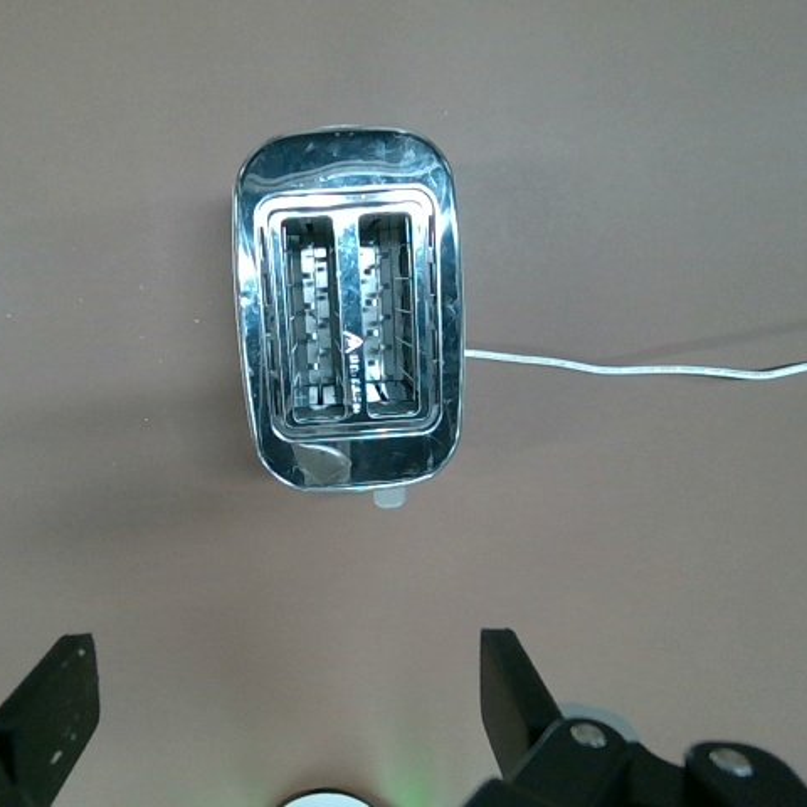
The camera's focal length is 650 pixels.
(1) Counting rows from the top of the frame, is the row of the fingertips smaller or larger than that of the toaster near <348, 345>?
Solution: The row number is larger for the fingertips.
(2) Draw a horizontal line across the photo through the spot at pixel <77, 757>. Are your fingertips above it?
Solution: Yes.
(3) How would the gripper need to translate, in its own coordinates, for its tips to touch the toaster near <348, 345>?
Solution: Looks like 26 millimeters to the right, 68 millimeters up and 301 millimeters forward.
